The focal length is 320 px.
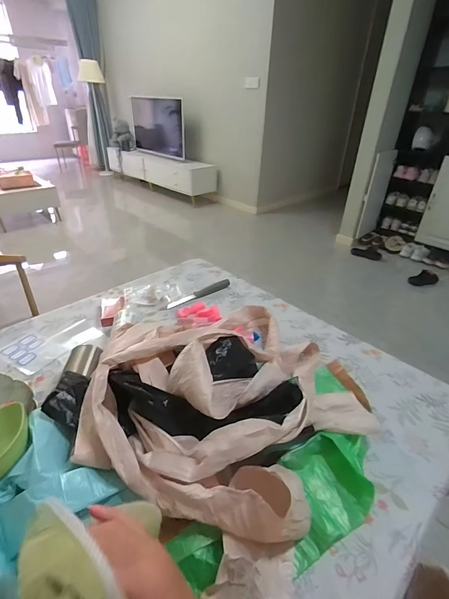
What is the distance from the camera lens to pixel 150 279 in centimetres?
91.3

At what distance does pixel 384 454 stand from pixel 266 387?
8.08 inches

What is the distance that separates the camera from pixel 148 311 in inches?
31.35

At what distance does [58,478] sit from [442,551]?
1.337m

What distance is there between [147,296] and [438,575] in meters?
0.956

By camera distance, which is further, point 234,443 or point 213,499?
point 234,443

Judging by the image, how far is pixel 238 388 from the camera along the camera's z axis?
20.03 inches

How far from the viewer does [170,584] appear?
252 millimetres

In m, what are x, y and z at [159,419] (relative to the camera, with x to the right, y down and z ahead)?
(-0.090, 0.167, 0.449)

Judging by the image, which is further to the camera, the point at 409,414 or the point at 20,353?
the point at 20,353

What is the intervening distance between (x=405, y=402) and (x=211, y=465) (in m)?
0.397

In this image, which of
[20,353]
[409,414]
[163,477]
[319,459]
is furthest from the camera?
[20,353]

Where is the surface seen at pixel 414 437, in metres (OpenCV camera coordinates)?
(0.314, 0.228, 0.533)

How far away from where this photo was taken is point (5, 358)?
0.646m

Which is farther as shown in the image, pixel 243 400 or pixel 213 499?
pixel 243 400

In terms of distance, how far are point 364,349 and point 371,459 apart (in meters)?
0.281

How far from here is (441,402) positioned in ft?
1.935

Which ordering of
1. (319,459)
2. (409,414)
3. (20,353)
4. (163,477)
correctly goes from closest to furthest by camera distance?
(163,477) < (319,459) < (409,414) < (20,353)

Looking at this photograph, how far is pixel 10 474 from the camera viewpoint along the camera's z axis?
1.283 feet

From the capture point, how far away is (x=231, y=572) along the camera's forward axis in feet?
1.132

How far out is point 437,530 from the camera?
109.5 cm

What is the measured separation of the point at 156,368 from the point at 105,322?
281 millimetres

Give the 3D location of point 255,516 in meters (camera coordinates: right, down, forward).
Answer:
(0.035, 0.246, 0.366)
